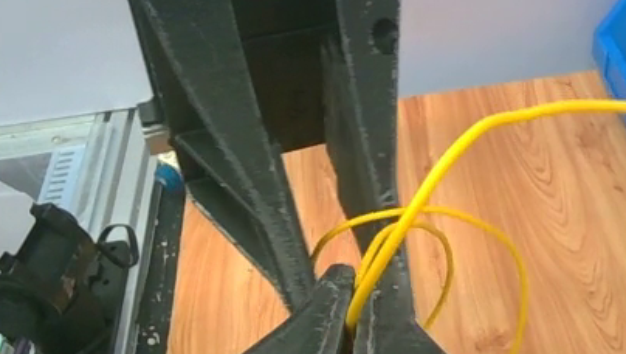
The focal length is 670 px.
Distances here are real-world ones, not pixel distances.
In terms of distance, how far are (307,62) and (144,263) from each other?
0.514 meters

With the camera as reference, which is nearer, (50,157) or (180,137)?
(180,137)

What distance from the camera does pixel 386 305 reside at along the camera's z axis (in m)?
0.113

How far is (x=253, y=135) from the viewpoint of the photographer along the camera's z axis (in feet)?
0.556

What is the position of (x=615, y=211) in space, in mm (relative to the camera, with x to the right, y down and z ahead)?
(288, 33, 605)

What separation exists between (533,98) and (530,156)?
0.297 ft

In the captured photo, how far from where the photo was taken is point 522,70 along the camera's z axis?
779 millimetres

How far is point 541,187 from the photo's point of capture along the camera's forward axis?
25.27 inches

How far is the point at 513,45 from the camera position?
0.756 m

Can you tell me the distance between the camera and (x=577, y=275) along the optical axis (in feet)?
1.863

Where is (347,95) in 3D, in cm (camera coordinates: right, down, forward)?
(1.0, -2.2, 18.4)

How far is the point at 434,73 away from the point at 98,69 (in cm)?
38.9

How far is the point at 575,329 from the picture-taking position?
0.534 meters

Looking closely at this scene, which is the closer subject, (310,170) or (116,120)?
(310,170)

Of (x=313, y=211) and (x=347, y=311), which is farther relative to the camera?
(x=313, y=211)

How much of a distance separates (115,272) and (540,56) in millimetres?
523

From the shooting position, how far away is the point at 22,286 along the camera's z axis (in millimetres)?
503

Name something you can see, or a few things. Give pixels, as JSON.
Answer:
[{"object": "thin yellow wire", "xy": [597, 106]}]
